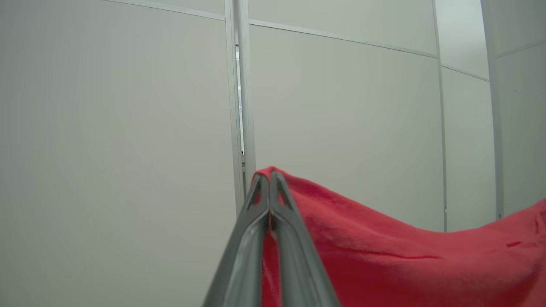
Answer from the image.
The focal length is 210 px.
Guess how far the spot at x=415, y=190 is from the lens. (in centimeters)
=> About 103.8 centimeters.
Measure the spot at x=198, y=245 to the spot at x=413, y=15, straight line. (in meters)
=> Around 1.424 meters, point to point.
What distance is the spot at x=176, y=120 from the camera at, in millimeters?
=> 616 millimeters.
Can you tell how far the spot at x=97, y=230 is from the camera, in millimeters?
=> 540 millimeters, roughly.
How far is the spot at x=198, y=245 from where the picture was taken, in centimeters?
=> 65.0 centimeters from the camera.
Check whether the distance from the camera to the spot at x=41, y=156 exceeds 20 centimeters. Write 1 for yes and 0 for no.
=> 1
